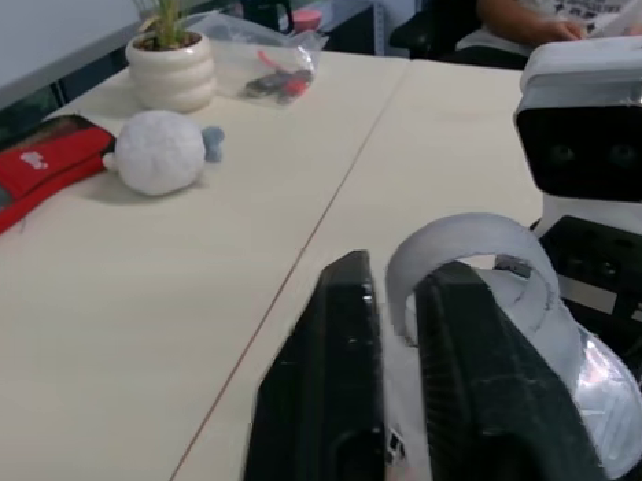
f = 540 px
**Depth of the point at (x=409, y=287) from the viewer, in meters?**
0.096

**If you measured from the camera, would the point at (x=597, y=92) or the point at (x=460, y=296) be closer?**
point at (x=460, y=296)

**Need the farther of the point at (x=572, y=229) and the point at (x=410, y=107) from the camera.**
point at (x=410, y=107)

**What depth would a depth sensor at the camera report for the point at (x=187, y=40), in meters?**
0.619

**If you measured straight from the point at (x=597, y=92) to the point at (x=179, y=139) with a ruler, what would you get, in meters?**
0.392

